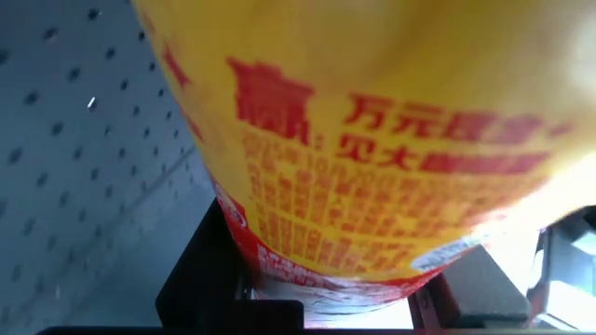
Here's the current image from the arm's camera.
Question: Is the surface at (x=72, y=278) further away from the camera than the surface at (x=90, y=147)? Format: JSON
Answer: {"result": true}

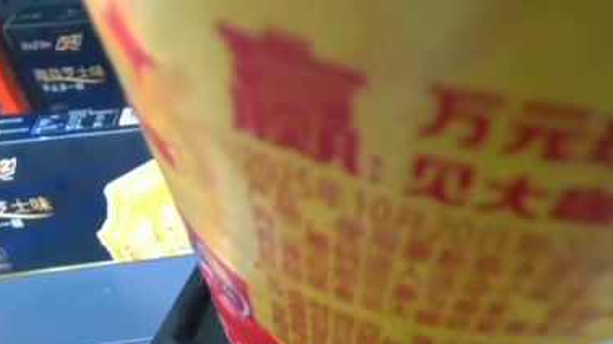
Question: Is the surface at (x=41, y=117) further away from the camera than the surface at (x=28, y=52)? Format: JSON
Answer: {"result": false}

